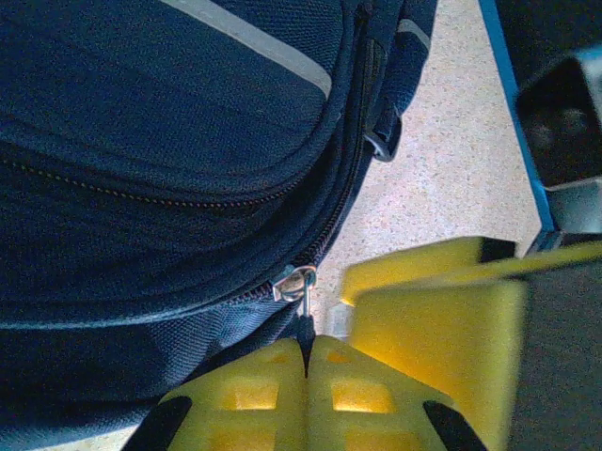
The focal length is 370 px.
Which is nearer to us in this shot, the surface at (567, 336) or the surface at (384, 262)?
=> The surface at (567, 336).
Between the surface at (376, 230) and the surface at (384, 262), what's the distance, in meters? A rough figure will do.
=> ~0.16 m.
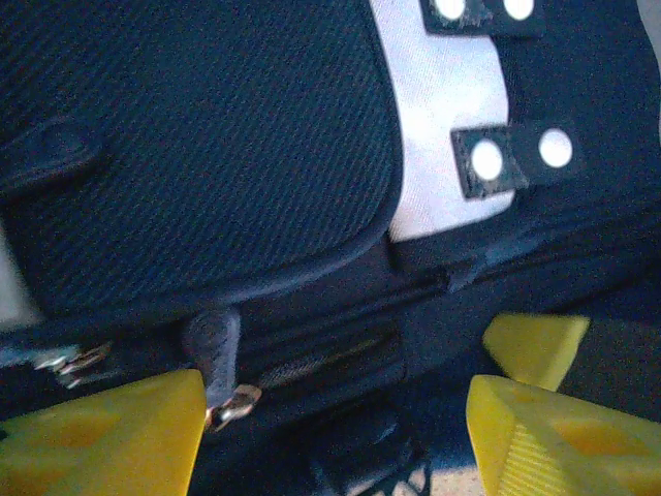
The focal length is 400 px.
Which is nearer to us in this shot, the surface at (473, 105) or the surface at (591, 153)?
=> The surface at (473, 105).
Between the surface at (565, 332) and the surface at (591, 153), what's the distance, in meters? A rough figure will do.
=> ~0.08 m.
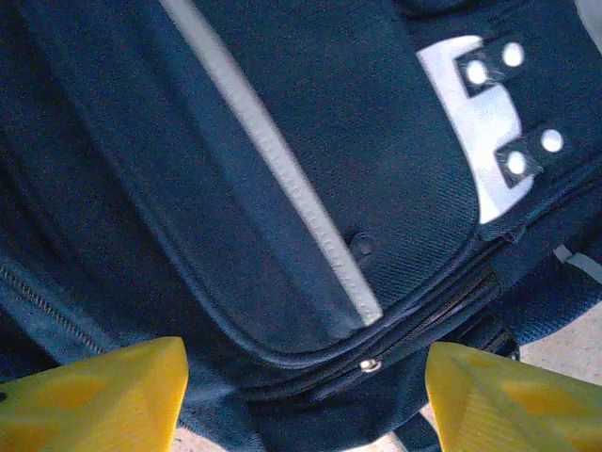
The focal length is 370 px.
Which is nearer to us in this shot, the surface at (302, 105) or the surface at (429, 423)?
=> The surface at (302, 105).
Between the surface at (23, 214) and the surface at (304, 316), what's the distance, in meters? A rough figure will do.
=> ~0.11 m.
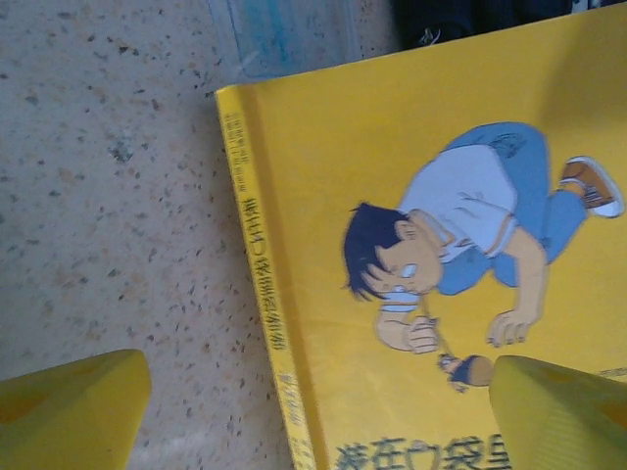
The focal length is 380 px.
Between the surface at (102, 231) and the surface at (29, 258), what's the distance, in meters? A rough figure will do.
=> ~0.02 m.
